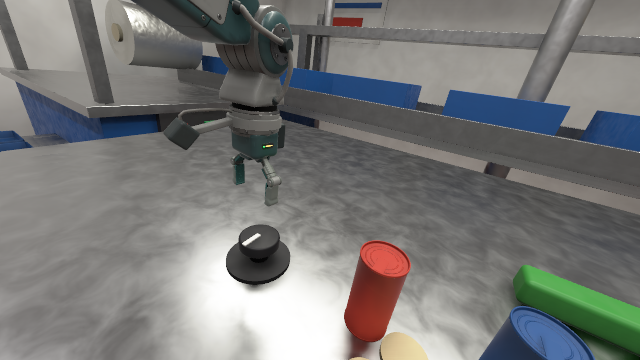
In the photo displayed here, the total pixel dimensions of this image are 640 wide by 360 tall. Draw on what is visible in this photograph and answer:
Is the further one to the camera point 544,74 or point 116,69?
point 116,69

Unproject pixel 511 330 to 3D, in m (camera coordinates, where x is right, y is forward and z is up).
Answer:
(0.185, 0.226, -0.145)

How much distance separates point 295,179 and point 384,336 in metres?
0.498

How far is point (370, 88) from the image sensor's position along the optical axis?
1603 millimetres

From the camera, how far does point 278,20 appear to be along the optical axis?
9.75 inches

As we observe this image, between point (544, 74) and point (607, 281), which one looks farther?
point (544, 74)

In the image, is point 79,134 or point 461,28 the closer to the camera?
point 79,134

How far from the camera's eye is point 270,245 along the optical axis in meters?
0.377

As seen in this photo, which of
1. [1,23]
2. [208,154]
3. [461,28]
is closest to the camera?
[208,154]

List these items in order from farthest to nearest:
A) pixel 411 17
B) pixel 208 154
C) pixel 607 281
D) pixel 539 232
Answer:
pixel 411 17 → pixel 208 154 → pixel 539 232 → pixel 607 281

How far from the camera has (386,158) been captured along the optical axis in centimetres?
106.2

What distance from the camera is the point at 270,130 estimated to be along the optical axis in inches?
11.68

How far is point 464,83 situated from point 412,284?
3854mm

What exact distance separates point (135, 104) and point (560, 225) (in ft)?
6.001

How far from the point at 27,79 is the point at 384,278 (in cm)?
237.8

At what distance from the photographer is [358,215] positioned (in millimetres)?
593

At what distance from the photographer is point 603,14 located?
254.9 cm

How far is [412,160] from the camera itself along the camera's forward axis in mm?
1086

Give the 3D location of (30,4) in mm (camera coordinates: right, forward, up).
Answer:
(-2556, 2069, 1550)

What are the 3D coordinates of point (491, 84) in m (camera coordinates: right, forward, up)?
(2.351, 3.212, 1.309)

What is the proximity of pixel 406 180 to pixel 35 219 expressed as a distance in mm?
942

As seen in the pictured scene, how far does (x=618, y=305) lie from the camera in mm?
359

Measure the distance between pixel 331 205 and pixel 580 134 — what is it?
6.693 feet
